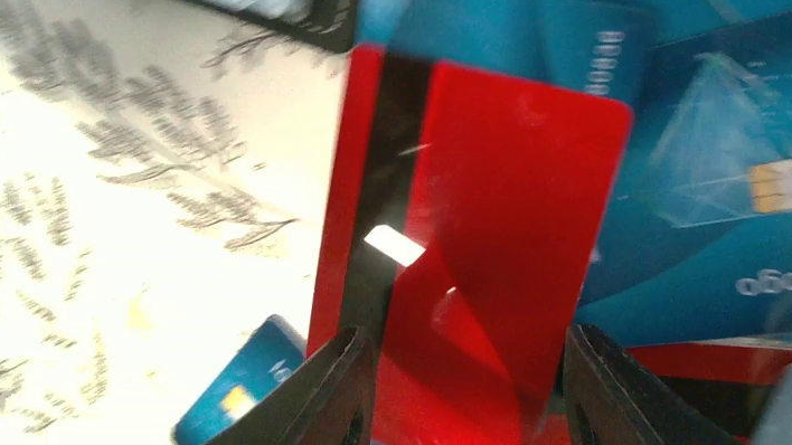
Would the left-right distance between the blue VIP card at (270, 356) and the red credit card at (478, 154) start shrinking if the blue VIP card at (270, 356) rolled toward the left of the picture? no
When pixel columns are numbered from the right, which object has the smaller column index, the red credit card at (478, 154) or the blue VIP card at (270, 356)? the red credit card
